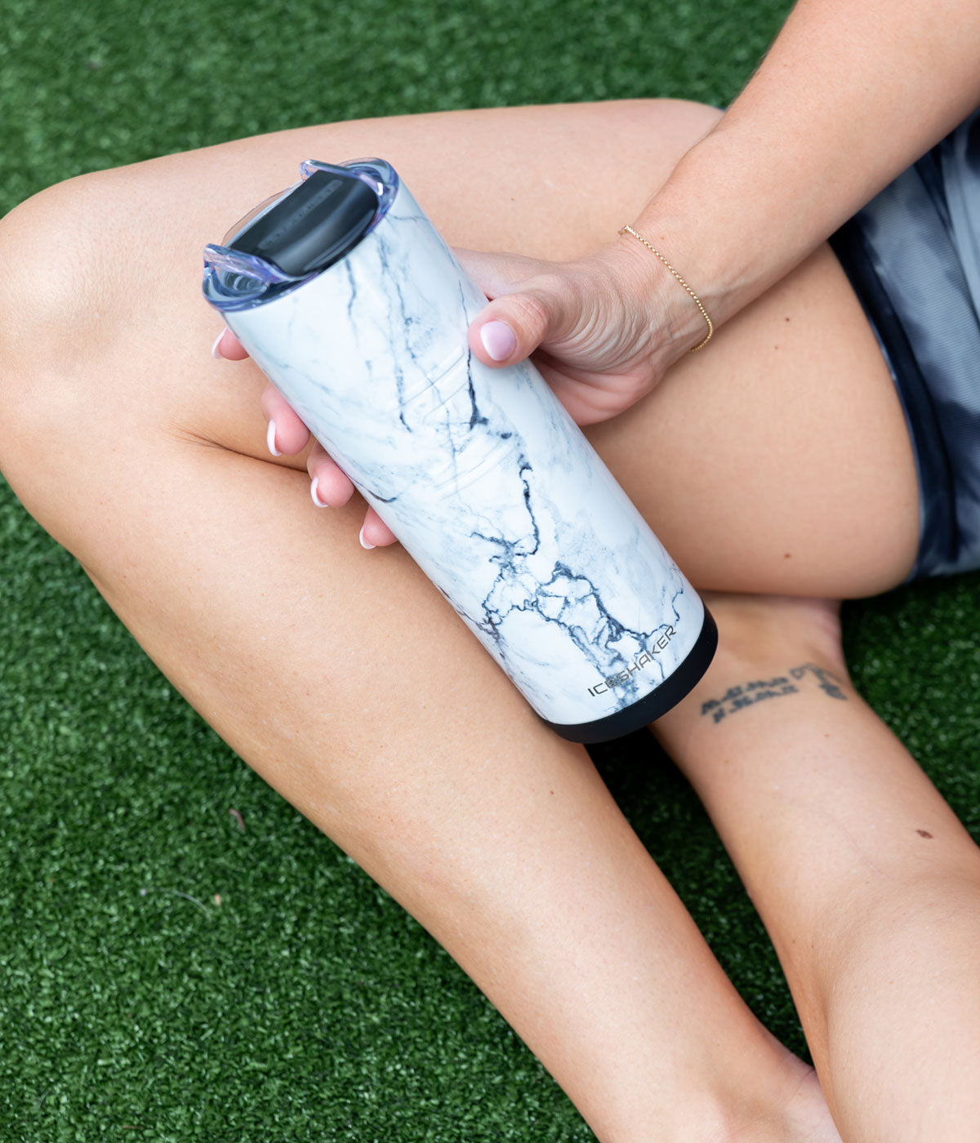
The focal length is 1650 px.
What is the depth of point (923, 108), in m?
0.618
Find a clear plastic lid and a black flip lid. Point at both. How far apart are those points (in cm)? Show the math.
Clear plastic lid: pixel (288, 266), depth ≈ 50.8 cm
Black flip lid: pixel (311, 224), depth ≈ 50.9 cm
Gap in the image plane ≈ 1.5 cm
Depth gap = 50.9 - 50.8 = 0.1 cm
Straight-line distance = √(gap in the image plane² + depth gap²) = √(1.5² + 0.1²) = 1.5 cm
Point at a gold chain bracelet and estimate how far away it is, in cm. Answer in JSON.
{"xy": [680, 280], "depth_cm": 62.0}
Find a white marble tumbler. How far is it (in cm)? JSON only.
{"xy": [460, 451], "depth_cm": 54.1}
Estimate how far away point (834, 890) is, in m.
0.638
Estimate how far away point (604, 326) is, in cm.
59.2
